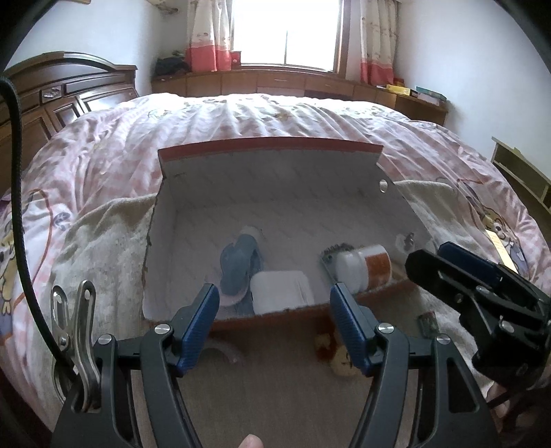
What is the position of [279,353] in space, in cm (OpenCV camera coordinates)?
(0.3, 10.3, 15.9)

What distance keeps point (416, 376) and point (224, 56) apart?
283.1 centimetres

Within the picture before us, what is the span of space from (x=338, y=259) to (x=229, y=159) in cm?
15.5

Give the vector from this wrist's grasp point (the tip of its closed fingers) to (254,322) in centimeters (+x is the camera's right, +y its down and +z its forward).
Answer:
(-1.5, 2.9, 0.9)

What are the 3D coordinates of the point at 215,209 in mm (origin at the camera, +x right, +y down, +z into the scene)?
(-77, -28, 262)

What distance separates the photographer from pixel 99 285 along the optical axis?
0.168 metres

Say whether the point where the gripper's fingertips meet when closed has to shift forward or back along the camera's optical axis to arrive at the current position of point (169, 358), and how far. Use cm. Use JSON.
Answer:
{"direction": "back", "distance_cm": 7.0}

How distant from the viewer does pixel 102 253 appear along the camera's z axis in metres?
0.195

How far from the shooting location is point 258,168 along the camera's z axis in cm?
23.9

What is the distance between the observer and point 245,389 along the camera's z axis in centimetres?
13.5

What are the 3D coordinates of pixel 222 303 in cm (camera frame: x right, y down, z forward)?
(-4.4, 6.0, 16.5)

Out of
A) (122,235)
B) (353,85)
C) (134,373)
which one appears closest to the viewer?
(134,373)

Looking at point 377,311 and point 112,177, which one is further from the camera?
point 112,177

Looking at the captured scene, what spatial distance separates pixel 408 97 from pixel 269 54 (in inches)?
69.39

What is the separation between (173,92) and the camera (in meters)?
1.733

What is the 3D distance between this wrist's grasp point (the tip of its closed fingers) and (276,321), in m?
0.035

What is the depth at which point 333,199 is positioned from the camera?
29.0 centimetres

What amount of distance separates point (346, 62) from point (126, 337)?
3196mm

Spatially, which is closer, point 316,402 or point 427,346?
point 427,346

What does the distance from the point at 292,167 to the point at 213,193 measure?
0.335 feet

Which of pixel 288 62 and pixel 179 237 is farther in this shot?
pixel 288 62

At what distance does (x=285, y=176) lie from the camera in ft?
0.845

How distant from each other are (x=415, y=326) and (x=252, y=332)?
0.170 meters

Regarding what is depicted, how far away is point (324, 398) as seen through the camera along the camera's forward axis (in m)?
0.132

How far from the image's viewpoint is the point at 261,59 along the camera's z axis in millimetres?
2052

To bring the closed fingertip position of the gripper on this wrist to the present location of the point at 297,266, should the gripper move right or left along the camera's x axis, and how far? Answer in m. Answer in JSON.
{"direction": "right", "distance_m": 0.023}

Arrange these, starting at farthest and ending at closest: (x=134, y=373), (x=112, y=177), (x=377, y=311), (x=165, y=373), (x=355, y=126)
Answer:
(x=355, y=126), (x=112, y=177), (x=377, y=311), (x=134, y=373), (x=165, y=373)
